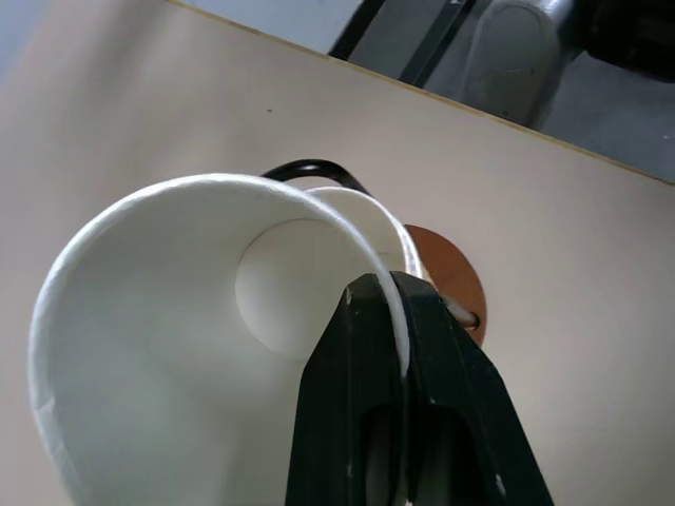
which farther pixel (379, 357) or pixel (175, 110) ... pixel (175, 110)
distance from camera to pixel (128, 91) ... 38.8 cm
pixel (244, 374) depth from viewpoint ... 14.2 cm
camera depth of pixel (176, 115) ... 35.6 cm
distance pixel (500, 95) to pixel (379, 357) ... 38.9 cm
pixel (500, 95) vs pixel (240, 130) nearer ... pixel (240, 130)
